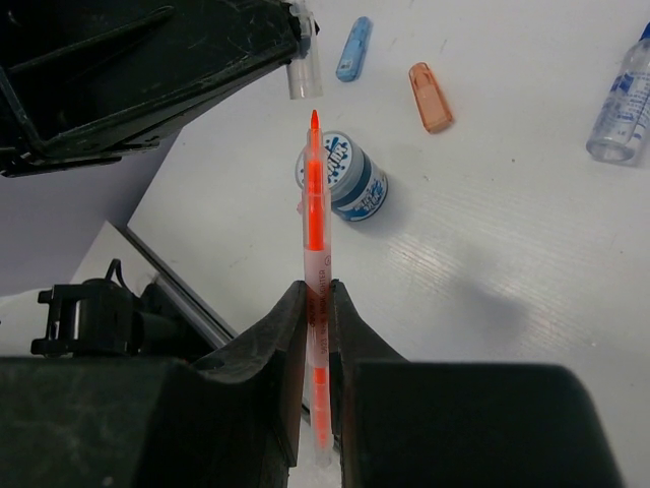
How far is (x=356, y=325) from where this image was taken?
0.325 feet

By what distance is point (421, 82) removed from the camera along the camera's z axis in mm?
399

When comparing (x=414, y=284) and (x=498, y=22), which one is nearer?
(x=414, y=284)

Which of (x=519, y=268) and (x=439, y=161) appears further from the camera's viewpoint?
(x=439, y=161)

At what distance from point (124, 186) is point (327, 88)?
1.288 feet

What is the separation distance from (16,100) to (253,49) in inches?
2.65

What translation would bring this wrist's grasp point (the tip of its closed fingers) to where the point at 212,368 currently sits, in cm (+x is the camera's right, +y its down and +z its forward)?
(-1.6, 0.4, -7.8)

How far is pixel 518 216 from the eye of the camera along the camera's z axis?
1.054ft

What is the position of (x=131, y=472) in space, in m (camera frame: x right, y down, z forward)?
(-0.015, 0.017, 0.029)

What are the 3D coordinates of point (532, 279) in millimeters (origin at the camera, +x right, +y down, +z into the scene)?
(151, 29, 301)

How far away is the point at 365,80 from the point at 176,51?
376mm

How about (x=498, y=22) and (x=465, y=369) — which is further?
(x=498, y=22)

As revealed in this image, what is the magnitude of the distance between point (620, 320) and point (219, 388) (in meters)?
0.305

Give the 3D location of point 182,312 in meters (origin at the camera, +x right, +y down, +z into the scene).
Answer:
(-0.184, 0.087, 0.483)

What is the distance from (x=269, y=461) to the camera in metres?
0.068

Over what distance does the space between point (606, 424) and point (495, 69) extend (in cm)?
30.5

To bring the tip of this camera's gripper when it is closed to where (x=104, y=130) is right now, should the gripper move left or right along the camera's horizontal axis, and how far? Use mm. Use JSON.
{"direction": "left", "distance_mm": 61}

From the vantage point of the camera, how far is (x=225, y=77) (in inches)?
4.41

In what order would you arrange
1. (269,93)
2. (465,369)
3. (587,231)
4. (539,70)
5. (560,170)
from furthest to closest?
(269,93) > (539,70) > (560,170) > (587,231) > (465,369)

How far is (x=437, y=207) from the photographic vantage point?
0.361 m

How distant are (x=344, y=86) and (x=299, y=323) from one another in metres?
0.422

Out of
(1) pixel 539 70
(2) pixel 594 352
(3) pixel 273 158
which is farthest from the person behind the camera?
(3) pixel 273 158

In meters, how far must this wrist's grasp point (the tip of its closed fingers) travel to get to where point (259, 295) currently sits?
0.302

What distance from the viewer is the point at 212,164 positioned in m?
0.558

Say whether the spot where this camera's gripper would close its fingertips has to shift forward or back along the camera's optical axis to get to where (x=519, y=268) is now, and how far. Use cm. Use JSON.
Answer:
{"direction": "forward", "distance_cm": 15.9}

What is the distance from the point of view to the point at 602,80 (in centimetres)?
31.9

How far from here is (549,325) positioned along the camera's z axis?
0.937 ft
